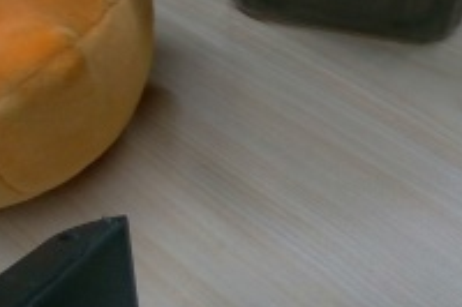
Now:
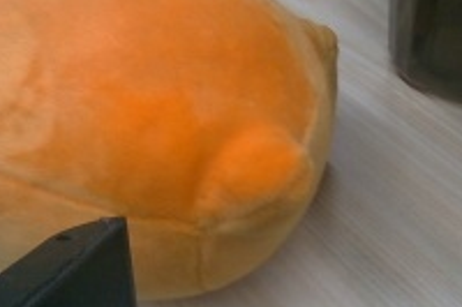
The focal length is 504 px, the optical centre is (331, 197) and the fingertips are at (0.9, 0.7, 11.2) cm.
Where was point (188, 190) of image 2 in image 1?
out of view
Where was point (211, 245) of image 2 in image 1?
out of view
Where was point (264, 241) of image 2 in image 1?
[52, 126]
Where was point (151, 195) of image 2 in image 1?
out of view
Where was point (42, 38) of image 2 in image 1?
out of view
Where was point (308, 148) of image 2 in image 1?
[93, 43]
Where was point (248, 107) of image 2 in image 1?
out of view
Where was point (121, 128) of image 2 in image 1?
out of view
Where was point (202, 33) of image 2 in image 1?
out of view
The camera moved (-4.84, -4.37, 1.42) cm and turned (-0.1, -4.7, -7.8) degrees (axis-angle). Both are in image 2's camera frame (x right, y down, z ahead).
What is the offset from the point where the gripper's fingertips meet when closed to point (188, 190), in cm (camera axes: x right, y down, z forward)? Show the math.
Same point in image 1: out of view, so can't triangulate
Depth by eye ≈ 12.4 cm
Right of the camera = (x - centre x) * depth / focal length = (188 - 331) * 12.4 / 504 = -3.5 cm
Down from the camera = (y - centre y) * depth / focal length = (190 - 197) * 12.4 / 504 = -0.2 cm
From the fingertips = (right, down, depth) - fingertips = (-3.5, -0.2, 12.4) - (0.9, 0.7, 11.2) = (-4.4, -0.9, 1.2) cm
Would the fingertips close on that exact spot? maybe
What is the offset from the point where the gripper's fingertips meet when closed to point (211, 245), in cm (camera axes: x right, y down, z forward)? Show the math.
Same point in image 1: out of view, so can't triangulate
Depth by eye ≈ 13.3 cm
Right of the camera = (x - centre x) * depth / focal length = (211 - 331) * 13.3 / 504 = -3.2 cm
Down from the camera = (y - centre y) * depth / focal length = (245 - 197) * 13.3 / 504 = 1.3 cm
From the fingertips = (right, down, depth) - fingertips = (-3.2, 1.3, 13.3) - (0.9, 0.7, 11.2) = (-4.1, 0.6, 2.1) cm
Would the fingertips close on that exact spot? no
